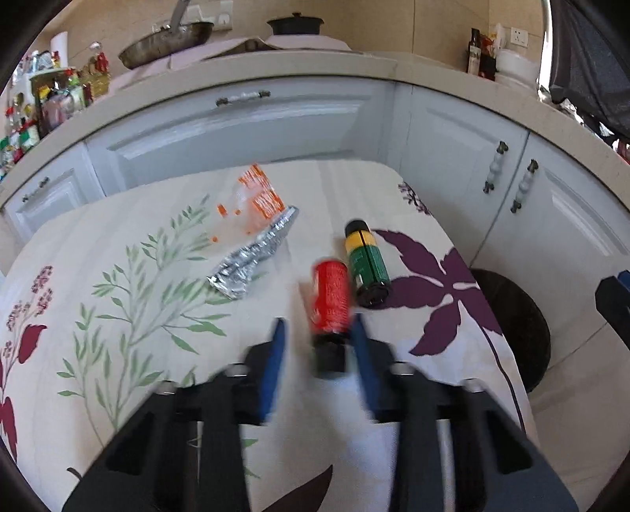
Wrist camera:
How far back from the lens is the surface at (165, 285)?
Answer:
0.164 meters.
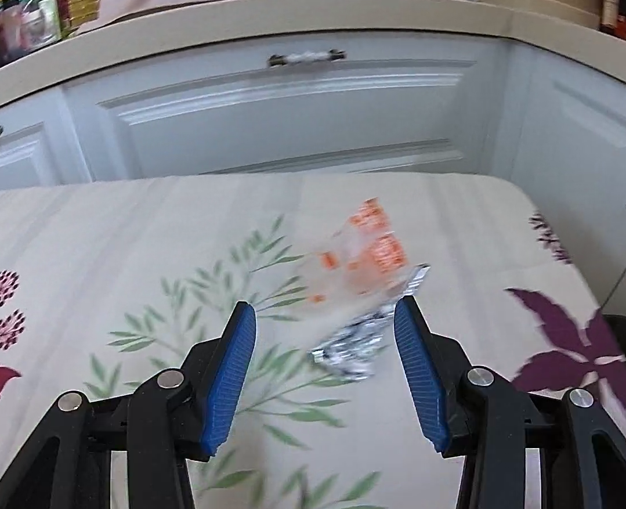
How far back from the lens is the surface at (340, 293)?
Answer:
0.236 meters.
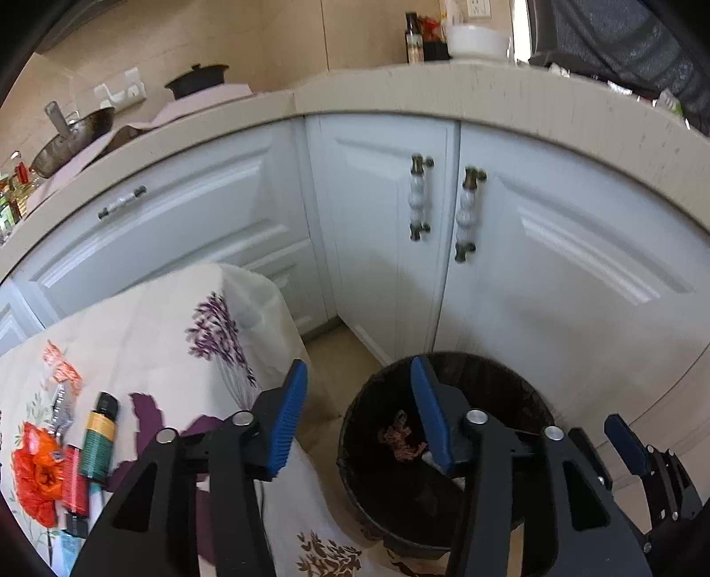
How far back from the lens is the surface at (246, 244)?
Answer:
0.597 meters.
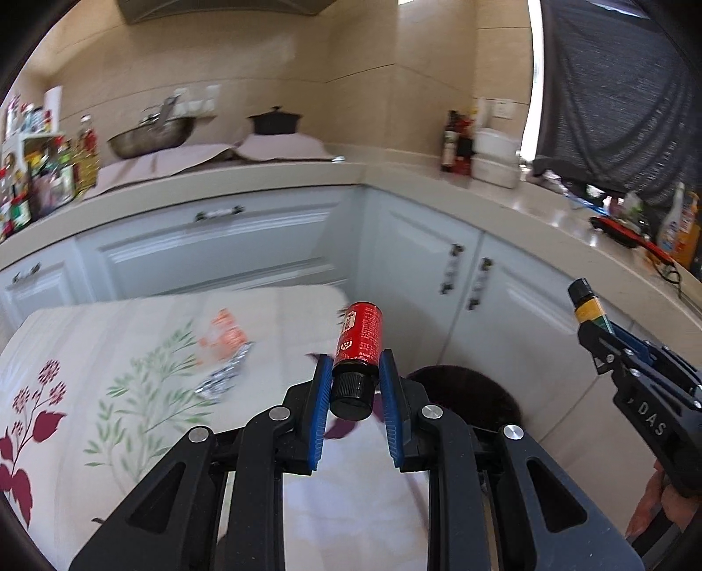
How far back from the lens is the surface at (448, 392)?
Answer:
0.567 meters.
